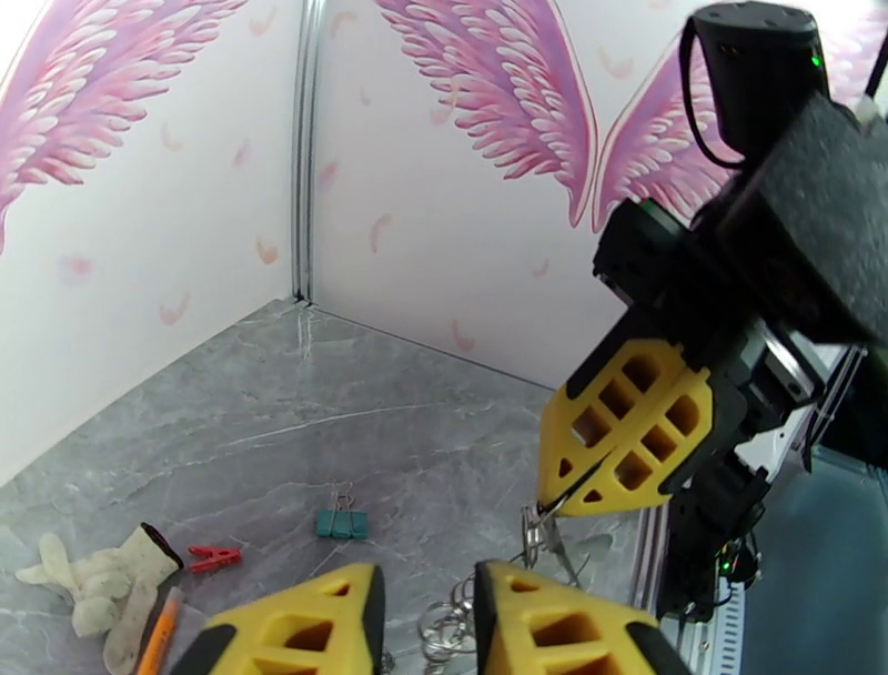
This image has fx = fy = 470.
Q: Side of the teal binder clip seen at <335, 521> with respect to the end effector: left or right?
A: I'm going with left.
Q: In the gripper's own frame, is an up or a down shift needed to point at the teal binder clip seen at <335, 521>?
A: It's down.
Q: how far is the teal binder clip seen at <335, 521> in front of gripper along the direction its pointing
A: Approx. 0.256m.
